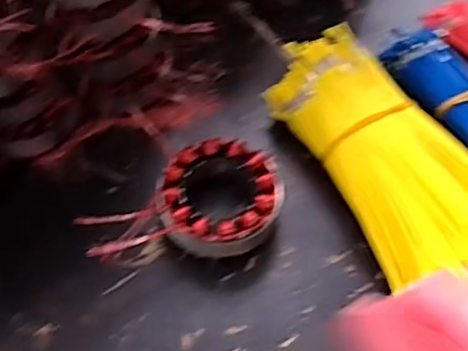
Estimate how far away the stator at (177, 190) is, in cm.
44.0
